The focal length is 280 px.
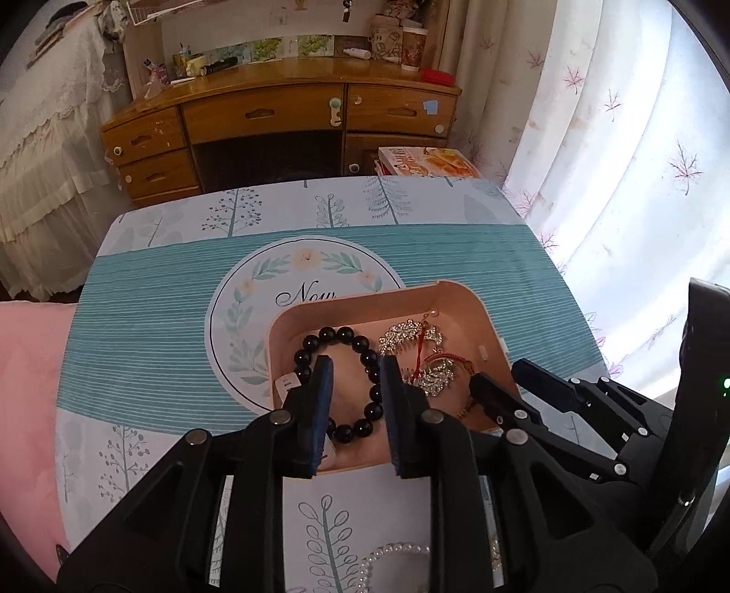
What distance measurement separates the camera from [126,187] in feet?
2.568

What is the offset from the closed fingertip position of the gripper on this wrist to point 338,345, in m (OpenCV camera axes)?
(-0.018, 0.019, 0.127)

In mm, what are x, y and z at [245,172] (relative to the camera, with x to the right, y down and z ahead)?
(-403, -413, 893)

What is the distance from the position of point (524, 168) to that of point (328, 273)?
1.916 feet

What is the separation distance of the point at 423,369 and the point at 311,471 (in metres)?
0.194

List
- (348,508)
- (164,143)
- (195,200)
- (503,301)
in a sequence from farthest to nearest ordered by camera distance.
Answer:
1. (164,143)
2. (195,200)
3. (503,301)
4. (348,508)

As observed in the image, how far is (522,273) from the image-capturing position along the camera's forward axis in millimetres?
331

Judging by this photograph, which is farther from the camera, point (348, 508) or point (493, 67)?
point (493, 67)

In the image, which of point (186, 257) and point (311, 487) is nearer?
point (311, 487)

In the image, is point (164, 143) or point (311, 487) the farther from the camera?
point (164, 143)

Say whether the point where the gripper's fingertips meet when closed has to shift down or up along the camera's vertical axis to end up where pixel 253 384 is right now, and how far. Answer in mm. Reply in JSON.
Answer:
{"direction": "down", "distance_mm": 54}

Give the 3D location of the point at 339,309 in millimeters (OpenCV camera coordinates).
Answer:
(-17, 19, 246)

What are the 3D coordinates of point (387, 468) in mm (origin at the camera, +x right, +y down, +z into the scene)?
(24, 150, 196)

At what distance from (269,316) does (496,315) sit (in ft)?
0.808

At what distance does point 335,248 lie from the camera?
33.4 centimetres

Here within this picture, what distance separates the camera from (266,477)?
52mm

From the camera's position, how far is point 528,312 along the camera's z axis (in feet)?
0.965

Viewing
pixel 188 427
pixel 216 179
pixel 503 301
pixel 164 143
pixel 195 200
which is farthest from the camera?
pixel 216 179

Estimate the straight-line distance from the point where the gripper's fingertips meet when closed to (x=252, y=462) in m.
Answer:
0.079

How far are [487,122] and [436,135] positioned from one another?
0.188 m

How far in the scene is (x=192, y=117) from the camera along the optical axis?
0.661 metres

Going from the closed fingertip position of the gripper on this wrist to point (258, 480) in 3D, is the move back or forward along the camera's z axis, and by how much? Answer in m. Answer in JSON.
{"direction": "back", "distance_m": 0.080}

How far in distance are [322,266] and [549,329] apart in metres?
0.284

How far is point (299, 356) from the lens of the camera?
235 millimetres

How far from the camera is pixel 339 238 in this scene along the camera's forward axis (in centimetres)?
34.3

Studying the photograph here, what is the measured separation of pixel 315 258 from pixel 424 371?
0.174 meters

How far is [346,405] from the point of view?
8.90 inches
